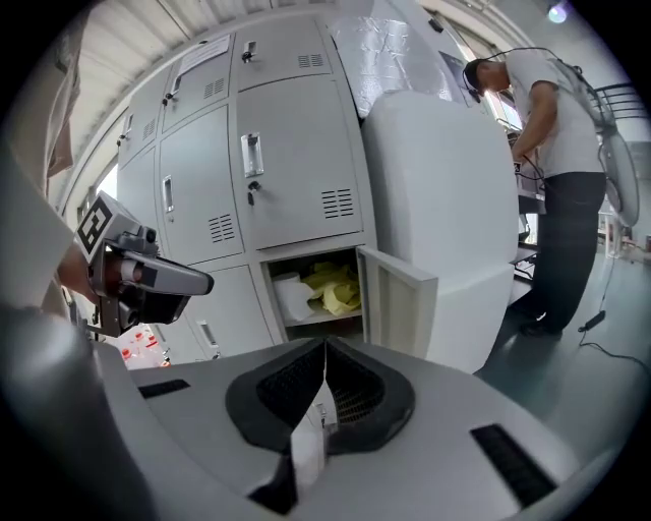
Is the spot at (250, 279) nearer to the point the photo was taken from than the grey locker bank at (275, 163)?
nope

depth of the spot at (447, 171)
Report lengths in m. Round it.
0.28 m

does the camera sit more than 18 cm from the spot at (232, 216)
yep

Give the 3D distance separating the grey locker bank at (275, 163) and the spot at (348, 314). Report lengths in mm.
451 mm

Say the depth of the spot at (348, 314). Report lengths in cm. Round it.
45 cm

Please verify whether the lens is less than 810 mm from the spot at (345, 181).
yep

